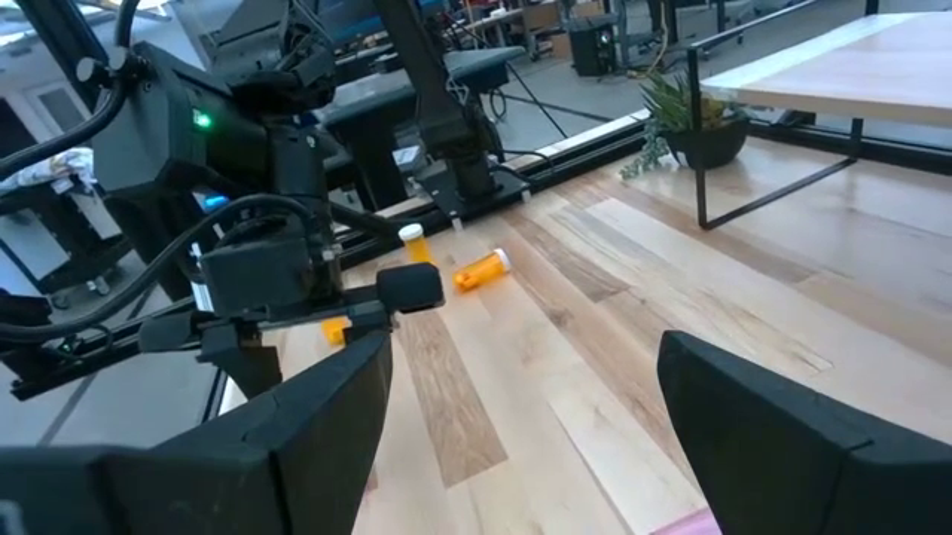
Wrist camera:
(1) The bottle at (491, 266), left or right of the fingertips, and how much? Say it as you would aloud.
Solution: one millimetre left
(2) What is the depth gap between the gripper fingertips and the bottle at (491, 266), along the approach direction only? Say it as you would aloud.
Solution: three hundred ninety-nine millimetres
